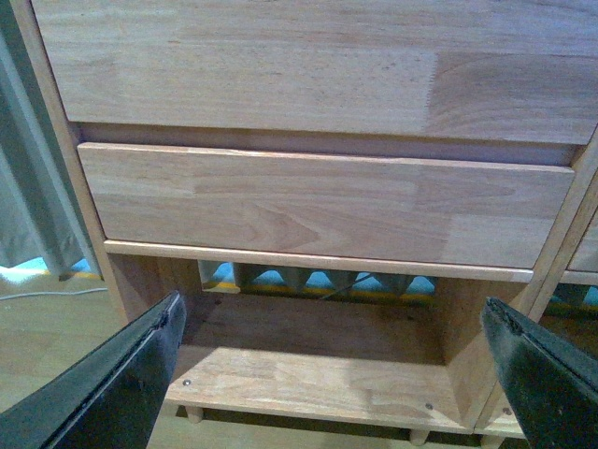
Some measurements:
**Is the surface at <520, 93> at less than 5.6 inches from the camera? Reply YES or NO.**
NO

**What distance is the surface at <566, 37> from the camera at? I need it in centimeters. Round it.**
about 32 centimeters

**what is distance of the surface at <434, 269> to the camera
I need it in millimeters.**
about 459 millimeters

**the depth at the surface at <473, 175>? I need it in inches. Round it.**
about 15 inches

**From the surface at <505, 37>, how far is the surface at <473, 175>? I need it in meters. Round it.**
about 0.13 meters

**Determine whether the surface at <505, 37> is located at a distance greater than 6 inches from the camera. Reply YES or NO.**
YES

